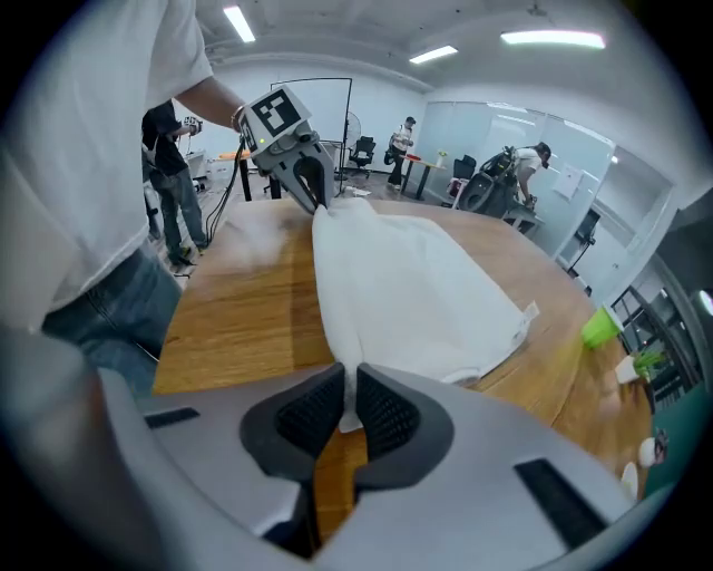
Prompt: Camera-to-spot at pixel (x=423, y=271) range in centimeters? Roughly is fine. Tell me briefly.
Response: It's about 20 centimeters away.

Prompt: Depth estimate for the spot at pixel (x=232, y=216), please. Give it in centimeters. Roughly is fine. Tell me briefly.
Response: Estimated at 28 centimeters.

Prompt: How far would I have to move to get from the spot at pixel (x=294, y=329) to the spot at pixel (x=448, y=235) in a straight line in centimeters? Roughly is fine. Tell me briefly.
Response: Close to 33 centimeters.

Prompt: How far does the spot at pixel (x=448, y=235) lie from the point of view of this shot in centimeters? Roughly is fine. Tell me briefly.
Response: 31 centimeters, roughly.

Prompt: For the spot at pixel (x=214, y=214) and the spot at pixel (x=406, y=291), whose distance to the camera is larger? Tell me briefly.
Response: Looks like the spot at pixel (x=214, y=214).

